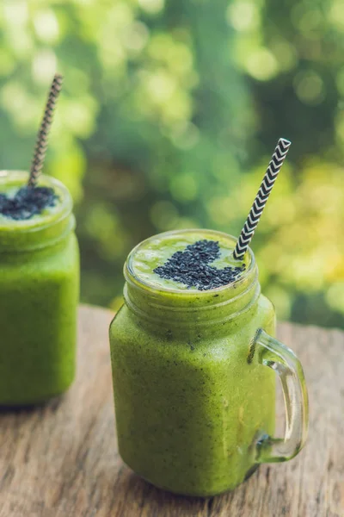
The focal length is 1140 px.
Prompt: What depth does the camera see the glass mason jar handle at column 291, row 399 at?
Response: 61.4 centimeters

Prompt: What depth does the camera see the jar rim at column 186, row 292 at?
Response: 58.3 centimeters

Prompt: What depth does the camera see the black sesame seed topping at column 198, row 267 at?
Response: 61.2 centimeters

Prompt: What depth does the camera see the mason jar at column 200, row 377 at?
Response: 58.9 centimeters

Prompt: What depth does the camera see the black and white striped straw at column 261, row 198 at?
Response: 60.1 centimeters

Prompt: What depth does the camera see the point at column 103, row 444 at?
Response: 68.6 centimeters

